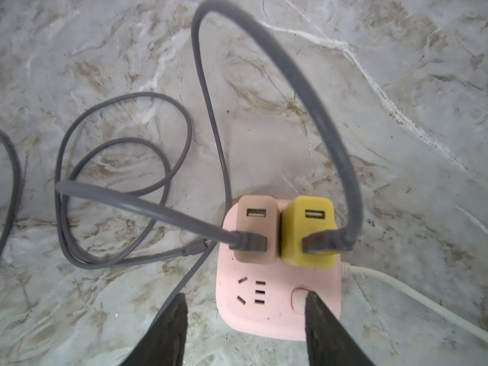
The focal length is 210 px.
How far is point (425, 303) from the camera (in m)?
0.17
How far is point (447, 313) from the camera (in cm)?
16.8
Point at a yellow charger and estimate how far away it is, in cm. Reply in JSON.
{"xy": [307, 216], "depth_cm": 12.9}
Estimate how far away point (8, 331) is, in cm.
20.3
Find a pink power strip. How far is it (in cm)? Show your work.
Location: (260, 292)
Endpoints: (216, 287), (341, 300)
Size in pixels = √((341 − 216)² + (300 − 287)²) = 126 px
Actual size ≈ 9.5 cm
Distance from the camera = focal length × actual size / size in pixels = 210 × 9.5 / 126 = 15.8 cm
